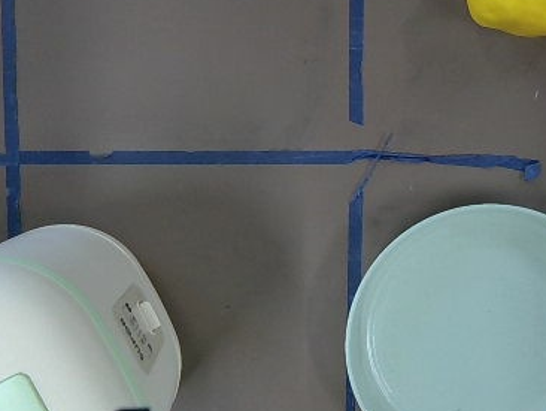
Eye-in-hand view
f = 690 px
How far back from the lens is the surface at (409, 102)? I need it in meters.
Close to 0.484 m.
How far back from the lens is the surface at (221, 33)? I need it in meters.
Close to 0.481 m.
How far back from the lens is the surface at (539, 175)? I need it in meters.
Close to 0.488 m.
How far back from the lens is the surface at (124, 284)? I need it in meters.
Close to 0.429 m.
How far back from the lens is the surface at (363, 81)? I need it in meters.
Close to 0.483 m.
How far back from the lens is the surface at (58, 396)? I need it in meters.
Close to 0.334 m.
